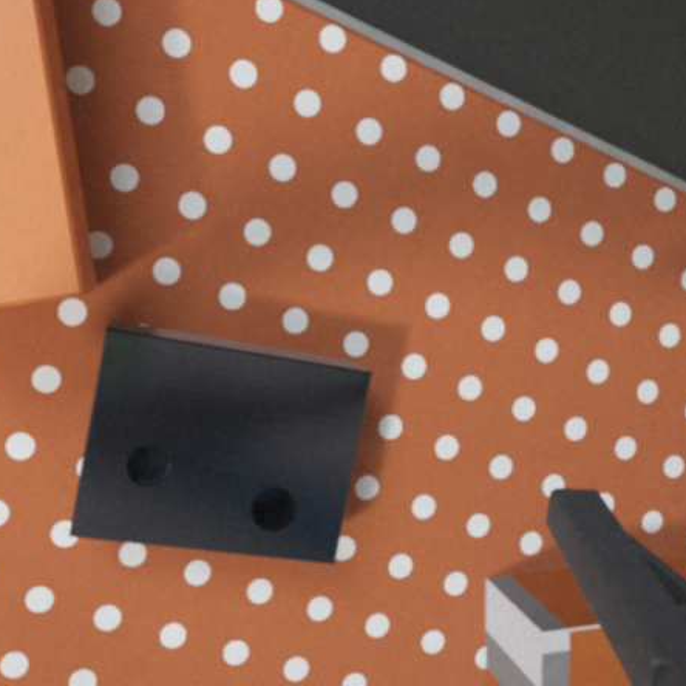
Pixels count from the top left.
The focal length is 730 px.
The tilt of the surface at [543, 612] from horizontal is 90°.
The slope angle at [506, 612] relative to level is 90°.
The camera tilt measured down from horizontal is 74°.
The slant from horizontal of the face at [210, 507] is 0°.
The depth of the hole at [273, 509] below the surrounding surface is 1.1 centimeters.
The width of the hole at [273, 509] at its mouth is 1.0 centimeters.
